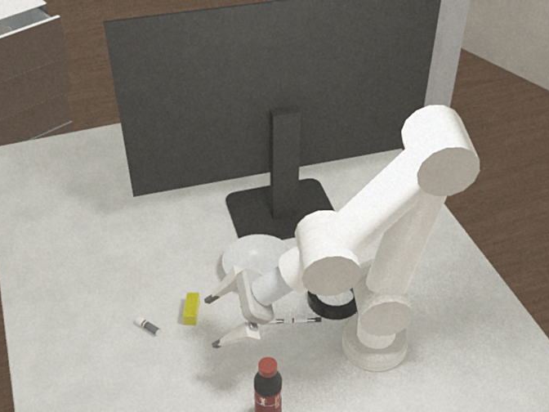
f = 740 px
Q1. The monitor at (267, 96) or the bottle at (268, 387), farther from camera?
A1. monitor

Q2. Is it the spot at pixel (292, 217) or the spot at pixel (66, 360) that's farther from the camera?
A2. spot at pixel (292, 217)

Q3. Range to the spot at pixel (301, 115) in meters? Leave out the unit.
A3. 1.46

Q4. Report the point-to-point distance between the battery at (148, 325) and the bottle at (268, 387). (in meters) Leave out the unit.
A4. 0.31

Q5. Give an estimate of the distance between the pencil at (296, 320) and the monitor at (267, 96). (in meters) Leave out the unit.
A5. 0.42

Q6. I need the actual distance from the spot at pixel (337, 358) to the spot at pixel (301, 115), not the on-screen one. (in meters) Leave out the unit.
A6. 0.47

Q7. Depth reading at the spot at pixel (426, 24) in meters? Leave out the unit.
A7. 1.39

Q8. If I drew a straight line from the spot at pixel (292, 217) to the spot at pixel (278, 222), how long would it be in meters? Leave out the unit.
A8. 0.03

